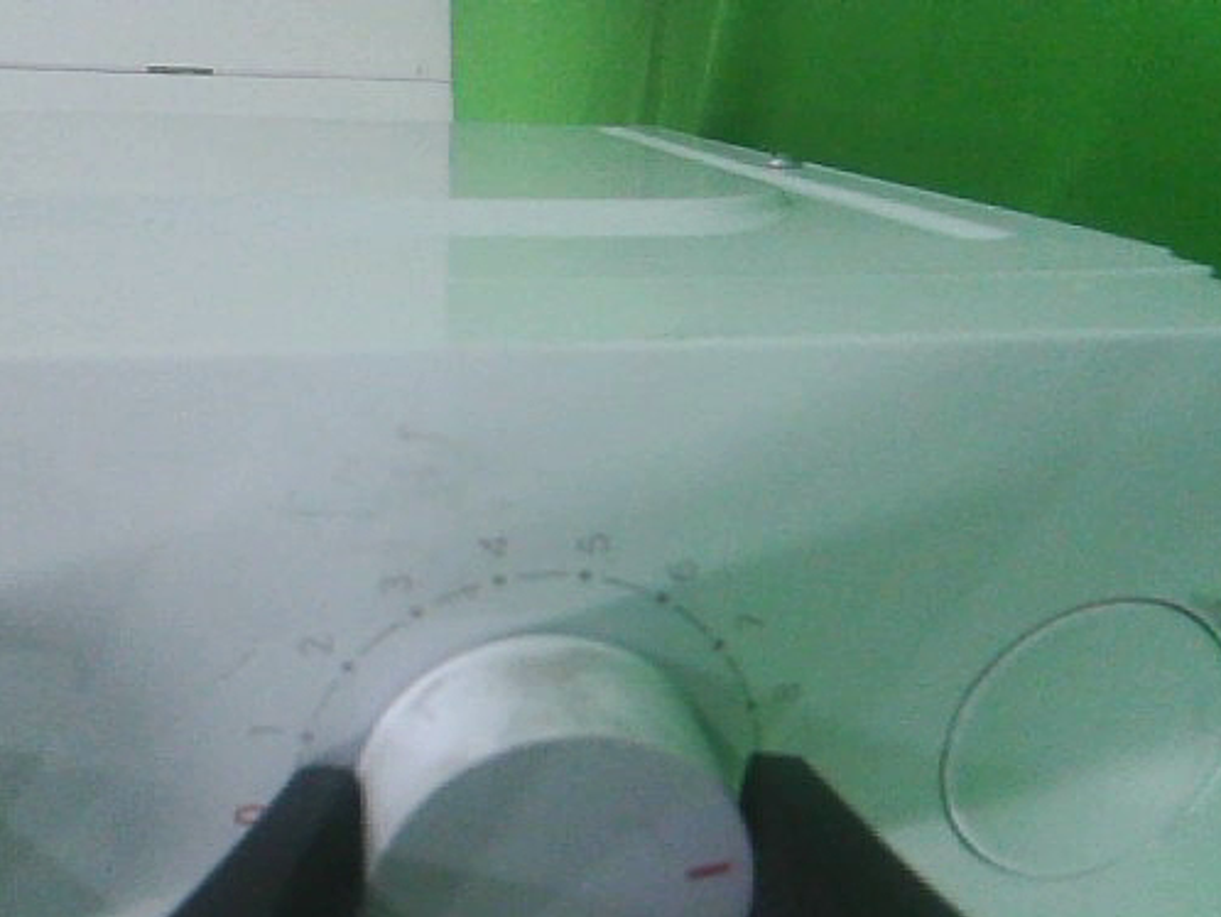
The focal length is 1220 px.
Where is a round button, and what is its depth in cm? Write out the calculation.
Pixel: (1097, 729)
Edges: (975, 850), (1202, 623)
Apparent size = √((1202 - 975)² + (850 - 623)²) = 321 px
Actual size ≈ 3.4 cm
Distance = focal length × actual size / apparent size = 1220 × 3.4 / 321 = 12.9 cm
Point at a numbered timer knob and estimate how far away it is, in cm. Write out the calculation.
Pixel: (562, 847)
Edges: (372, 846), (744, 830)
Apparent size = √((744 - 372)² + (846 - 830)²) = 372 px
Actual size ≈ 3.2 cm
Distance = focal length × actual size / apparent size = 1220 × 3.2 / 372 = 10.5 cm
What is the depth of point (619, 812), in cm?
10.2
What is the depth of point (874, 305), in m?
0.119
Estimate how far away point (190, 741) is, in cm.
11.1
